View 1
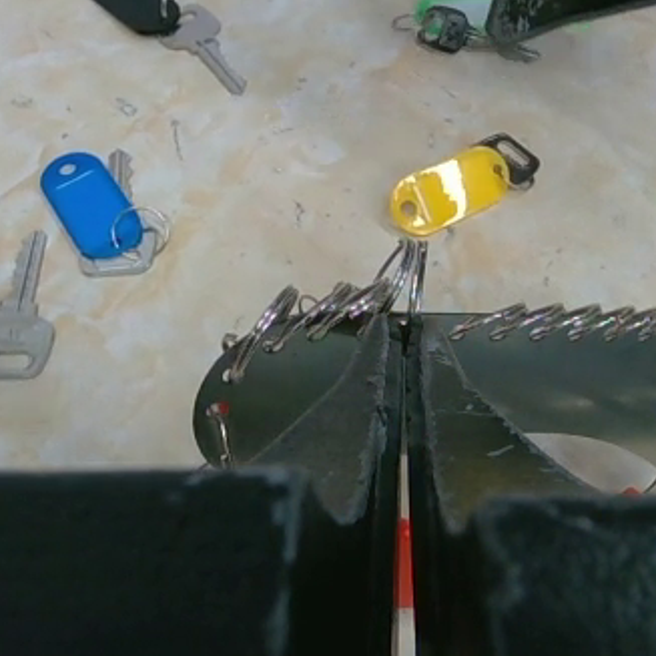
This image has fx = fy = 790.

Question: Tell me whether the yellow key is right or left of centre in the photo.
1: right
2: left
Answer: 1

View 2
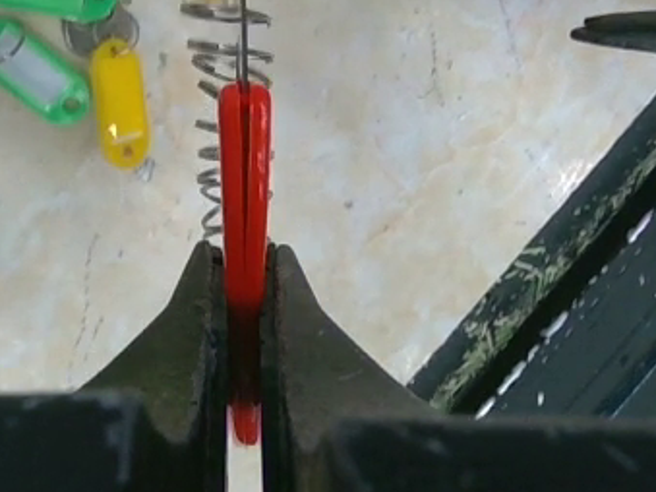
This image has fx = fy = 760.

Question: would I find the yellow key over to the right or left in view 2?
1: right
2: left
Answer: 2

